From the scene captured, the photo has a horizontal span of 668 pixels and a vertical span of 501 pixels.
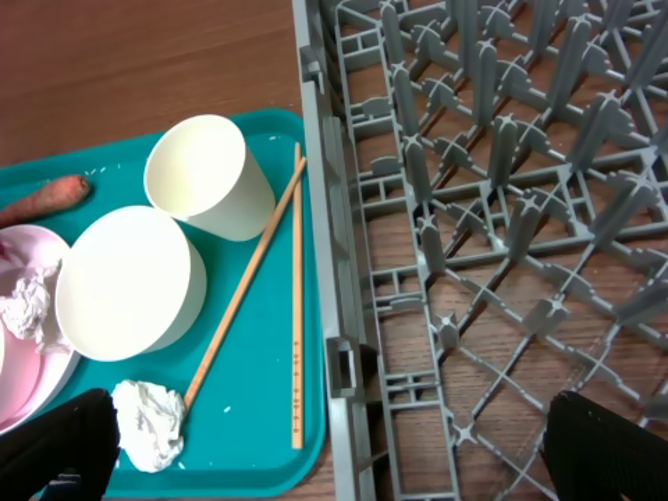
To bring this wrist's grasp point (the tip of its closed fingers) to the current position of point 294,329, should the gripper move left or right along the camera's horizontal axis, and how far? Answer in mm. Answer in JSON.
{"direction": "left", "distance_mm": 28}

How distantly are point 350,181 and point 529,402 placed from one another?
0.621ft

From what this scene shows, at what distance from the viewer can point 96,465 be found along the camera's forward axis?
0.087 metres

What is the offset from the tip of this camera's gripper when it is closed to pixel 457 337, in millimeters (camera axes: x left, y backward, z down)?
(-77, -186, 20)

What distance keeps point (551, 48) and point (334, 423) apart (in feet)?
1.016

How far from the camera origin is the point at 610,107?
0.237 metres

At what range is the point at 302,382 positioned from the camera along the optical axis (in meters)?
0.320

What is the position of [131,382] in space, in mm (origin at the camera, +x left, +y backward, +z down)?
(155, -344, 101)

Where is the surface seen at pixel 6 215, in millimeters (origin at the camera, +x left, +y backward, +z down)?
(322, -437, -35)

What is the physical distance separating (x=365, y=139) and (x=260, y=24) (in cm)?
18.6

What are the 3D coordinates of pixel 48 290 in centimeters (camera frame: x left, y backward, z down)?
(22.7, -35.3, 3.1)

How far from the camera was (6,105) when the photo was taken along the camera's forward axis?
522 mm

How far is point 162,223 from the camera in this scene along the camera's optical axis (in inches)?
13.99

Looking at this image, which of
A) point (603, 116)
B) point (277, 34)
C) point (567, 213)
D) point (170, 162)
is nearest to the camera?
point (603, 116)

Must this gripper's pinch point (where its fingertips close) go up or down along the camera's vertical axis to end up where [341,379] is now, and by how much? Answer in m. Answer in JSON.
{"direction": "down", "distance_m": 0.030}

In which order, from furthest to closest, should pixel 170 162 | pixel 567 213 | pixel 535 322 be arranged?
pixel 170 162 → pixel 567 213 → pixel 535 322

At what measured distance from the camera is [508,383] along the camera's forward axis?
0.938ft

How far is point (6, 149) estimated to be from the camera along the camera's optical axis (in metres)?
0.496

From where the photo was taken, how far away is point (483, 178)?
322 millimetres

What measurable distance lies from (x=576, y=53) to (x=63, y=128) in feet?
1.600

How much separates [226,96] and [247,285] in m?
0.196

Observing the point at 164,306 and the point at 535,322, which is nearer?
the point at 535,322

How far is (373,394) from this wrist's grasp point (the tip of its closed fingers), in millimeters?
205

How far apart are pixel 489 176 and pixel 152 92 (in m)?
0.349

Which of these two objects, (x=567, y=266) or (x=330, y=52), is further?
(x=330, y=52)

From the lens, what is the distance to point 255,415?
1.071ft

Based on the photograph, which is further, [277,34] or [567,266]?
[277,34]
